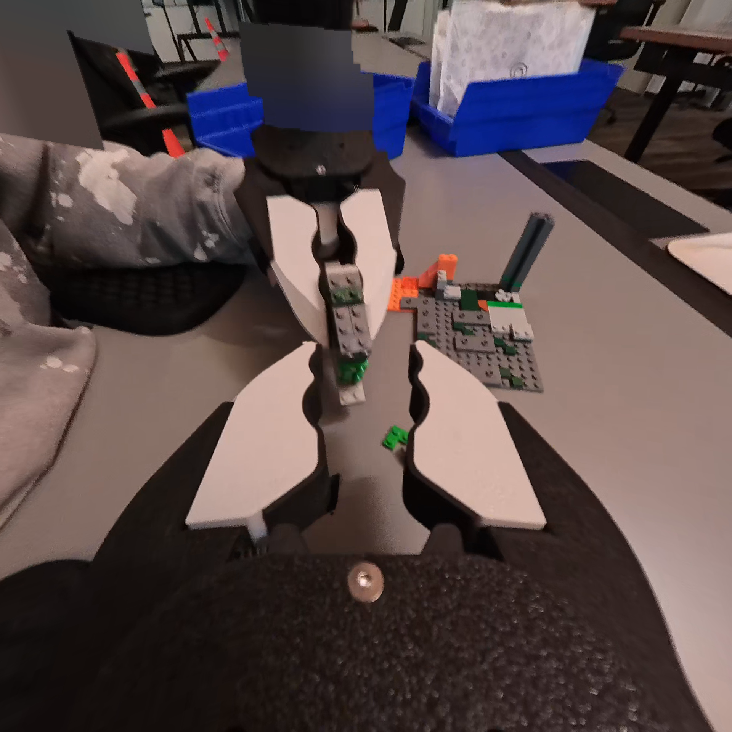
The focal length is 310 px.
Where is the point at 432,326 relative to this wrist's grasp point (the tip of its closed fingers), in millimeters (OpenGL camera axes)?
(59, 26, -127)

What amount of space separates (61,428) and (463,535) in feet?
0.900

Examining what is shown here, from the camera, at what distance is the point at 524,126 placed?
53.4 centimetres

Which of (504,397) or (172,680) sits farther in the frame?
(504,397)

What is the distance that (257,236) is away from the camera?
0.169 m

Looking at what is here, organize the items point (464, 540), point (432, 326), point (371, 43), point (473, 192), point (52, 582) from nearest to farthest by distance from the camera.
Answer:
point (464, 540) < point (52, 582) < point (432, 326) < point (473, 192) < point (371, 43)

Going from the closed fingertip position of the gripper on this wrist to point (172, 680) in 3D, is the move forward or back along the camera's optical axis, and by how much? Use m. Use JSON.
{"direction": "back", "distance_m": 0.104}

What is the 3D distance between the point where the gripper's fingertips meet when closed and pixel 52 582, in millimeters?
191

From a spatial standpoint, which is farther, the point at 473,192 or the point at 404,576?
the point at 473,192

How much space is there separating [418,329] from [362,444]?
115 mm

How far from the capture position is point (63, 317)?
0.300m

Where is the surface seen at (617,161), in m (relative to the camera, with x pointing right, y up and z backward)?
(0.430, 0.350, -0.525)

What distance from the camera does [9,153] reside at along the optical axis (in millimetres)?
232

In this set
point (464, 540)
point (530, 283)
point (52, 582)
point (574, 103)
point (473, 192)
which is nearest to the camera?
point (464, 540)

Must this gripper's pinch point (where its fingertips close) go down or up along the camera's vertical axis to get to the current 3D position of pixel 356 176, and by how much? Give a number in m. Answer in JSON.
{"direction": "up", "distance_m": 0.106}

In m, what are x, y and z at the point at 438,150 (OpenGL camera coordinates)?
(0.136, 0.403, -0.574)

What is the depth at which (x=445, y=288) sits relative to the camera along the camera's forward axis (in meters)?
0.287

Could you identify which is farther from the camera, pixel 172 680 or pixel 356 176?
pixel 356 176

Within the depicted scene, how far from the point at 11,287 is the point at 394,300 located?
0.305 meters

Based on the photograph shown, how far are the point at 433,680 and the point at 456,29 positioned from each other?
0.765 metres

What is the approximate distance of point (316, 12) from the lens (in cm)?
13.4

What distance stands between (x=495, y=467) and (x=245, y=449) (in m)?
0.061

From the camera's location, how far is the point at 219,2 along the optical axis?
12.622 feet

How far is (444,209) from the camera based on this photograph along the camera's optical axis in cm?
42.7

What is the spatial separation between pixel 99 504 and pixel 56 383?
3.96 inches

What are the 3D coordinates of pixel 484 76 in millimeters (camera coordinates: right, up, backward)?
(206, 504, -534)

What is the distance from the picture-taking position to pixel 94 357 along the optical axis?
0.865ft
